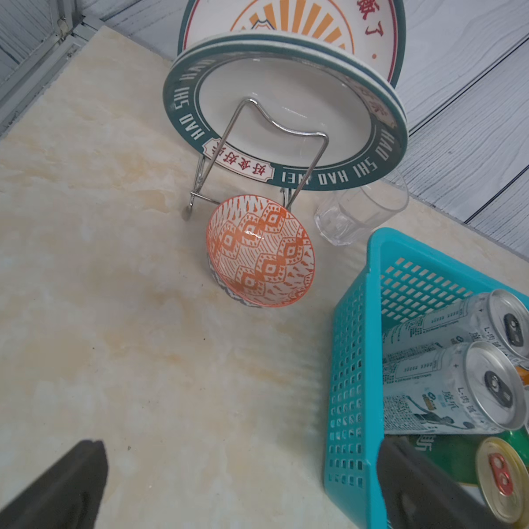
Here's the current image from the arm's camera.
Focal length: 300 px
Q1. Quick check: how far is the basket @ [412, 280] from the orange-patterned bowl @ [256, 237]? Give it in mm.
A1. roughly 173 mm

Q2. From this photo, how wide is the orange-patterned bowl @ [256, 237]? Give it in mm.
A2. roughly 110 mm

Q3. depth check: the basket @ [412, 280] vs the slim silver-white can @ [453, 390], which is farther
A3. the basket

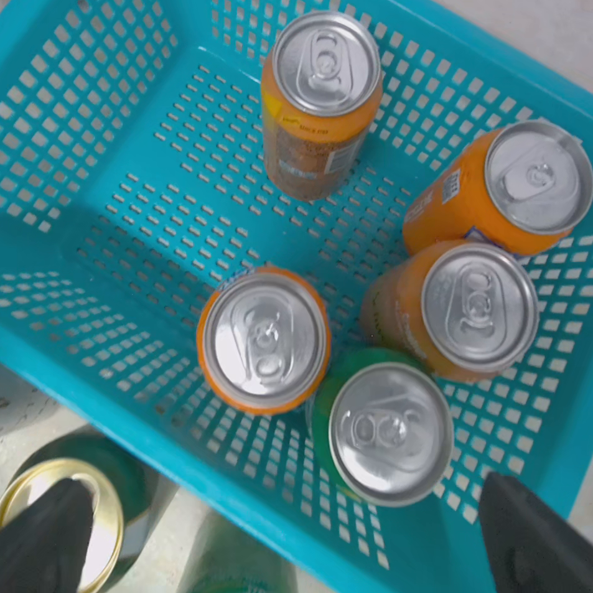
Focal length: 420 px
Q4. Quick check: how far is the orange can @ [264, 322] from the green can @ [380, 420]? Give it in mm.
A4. roughly 64 mm

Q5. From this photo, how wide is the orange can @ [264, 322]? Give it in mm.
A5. roughly 58 mm

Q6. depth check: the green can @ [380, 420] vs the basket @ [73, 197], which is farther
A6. the basket

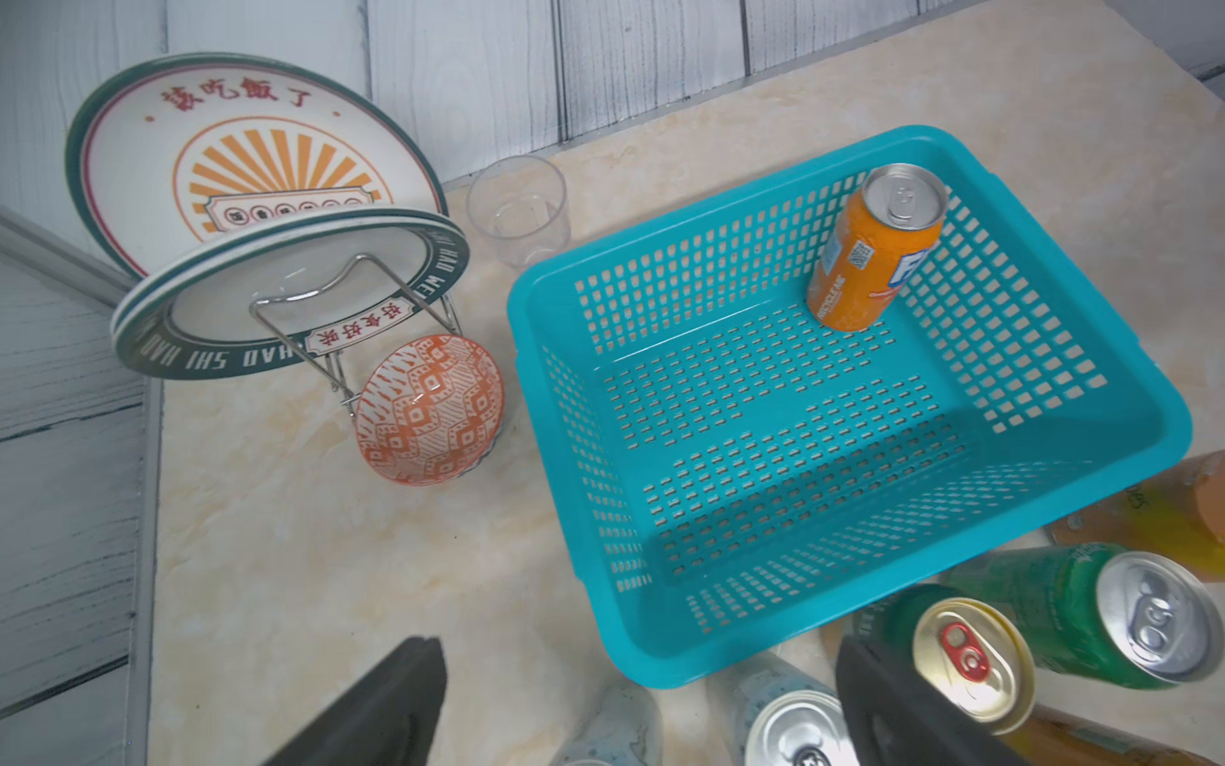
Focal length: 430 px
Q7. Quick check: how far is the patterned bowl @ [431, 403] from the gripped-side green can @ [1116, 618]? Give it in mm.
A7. roughly 448 mm

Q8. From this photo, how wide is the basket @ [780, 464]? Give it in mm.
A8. roughly 352 mm

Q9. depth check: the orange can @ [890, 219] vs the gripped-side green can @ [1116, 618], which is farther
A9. the orange can

